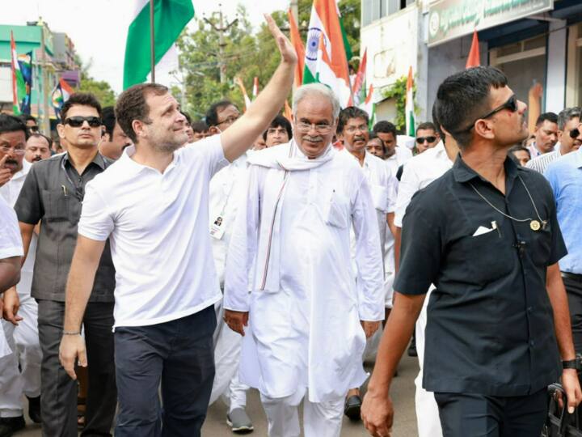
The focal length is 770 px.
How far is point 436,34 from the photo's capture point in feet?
69.1

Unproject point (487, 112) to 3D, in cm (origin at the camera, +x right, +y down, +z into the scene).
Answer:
(71, -39, 279)

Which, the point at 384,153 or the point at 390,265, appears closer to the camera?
the point at 390,265

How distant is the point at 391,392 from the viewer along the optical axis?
6289 millimetres

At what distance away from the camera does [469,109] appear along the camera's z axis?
2816 millimetres

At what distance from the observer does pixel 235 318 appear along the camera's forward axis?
14.5ft

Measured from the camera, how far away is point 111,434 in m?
5.23

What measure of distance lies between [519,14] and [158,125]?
14.2 metres

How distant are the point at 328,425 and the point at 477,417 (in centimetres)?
177

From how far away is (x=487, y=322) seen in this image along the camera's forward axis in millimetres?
2691

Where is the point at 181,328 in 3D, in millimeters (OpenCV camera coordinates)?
(-545, 549, 3811)

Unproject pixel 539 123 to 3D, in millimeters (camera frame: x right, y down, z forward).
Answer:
(2987, -1141, 9203)

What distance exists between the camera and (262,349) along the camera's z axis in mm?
4332

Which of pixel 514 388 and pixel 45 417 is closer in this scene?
pixel 514 388

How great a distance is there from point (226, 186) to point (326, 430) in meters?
2.27

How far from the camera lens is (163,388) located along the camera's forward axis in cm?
394

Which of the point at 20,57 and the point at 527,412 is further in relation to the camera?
the point at 20,57

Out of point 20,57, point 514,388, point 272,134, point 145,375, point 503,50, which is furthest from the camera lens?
point 20,57

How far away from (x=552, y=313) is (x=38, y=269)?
3270mm

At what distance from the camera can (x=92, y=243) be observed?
149 inches

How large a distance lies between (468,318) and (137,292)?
1.72 metres

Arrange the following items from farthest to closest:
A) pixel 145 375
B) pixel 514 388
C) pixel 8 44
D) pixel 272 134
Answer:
pixel 8 44, pixel 272 134, pixel 145 375, pixel 514 388

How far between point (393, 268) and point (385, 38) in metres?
18.5
